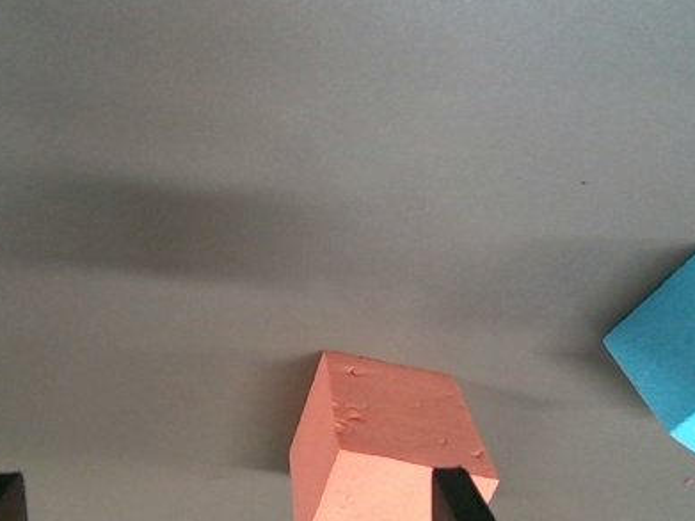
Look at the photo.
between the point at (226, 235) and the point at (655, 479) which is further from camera point at (655, 479)
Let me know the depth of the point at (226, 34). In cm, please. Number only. 23.0
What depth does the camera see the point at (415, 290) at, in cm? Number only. 28.5
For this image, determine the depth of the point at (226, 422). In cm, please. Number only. 30.8
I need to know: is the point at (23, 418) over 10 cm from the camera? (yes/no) Yes
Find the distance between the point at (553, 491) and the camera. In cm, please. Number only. 34.2
